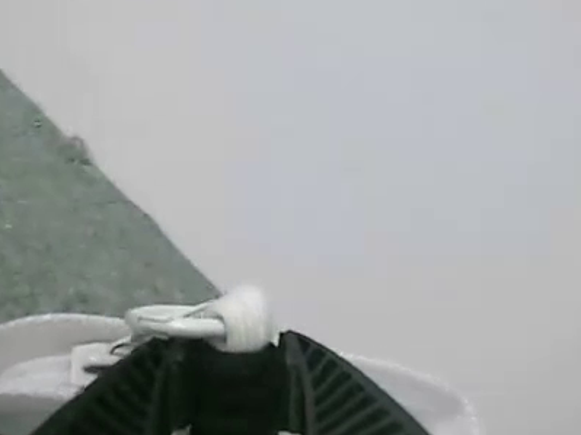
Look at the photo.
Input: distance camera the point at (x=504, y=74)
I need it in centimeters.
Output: ~44.4 centimeters
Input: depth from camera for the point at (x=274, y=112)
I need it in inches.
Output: ~20.5 inches
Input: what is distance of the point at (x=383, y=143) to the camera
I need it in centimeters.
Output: ~48.8 centimeters
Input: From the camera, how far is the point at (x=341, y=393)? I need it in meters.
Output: ~0.106 meters
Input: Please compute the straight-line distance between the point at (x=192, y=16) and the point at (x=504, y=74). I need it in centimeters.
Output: ~25.8 centimeters
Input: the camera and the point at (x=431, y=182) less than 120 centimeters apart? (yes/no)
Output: yes
